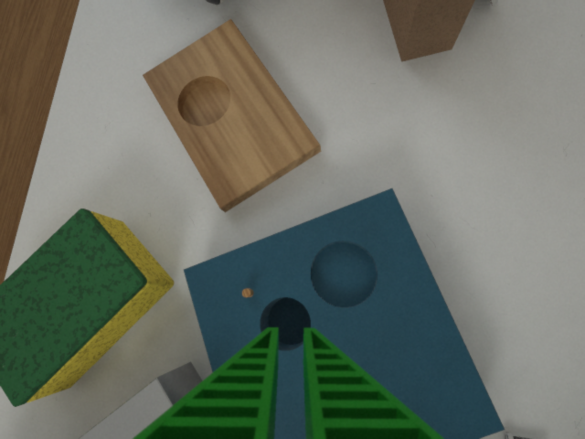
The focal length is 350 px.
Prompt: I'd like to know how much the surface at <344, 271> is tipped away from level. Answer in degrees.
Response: ~0 deg

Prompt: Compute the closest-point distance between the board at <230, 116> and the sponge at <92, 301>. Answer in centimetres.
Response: ~5.3 cm

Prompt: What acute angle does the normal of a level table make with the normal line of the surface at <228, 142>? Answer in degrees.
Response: ~0 deg

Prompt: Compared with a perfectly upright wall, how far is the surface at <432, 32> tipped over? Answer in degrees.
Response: ~0 deg

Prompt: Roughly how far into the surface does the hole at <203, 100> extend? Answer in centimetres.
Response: ~0.8 cm

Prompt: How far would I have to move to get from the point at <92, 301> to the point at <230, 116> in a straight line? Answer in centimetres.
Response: ~13.6 cm

